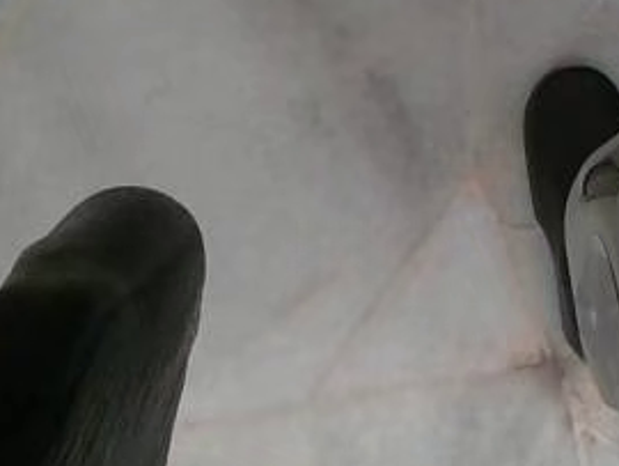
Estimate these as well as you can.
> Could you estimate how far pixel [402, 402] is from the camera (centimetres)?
59.9 centimeters
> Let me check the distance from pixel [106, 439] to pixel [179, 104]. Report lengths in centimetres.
51.8 centimeters
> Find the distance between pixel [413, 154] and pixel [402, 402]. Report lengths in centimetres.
15.9 centimeters
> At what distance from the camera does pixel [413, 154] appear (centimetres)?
56.5 centimeters
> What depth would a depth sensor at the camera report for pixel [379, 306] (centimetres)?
58.8 centimeters
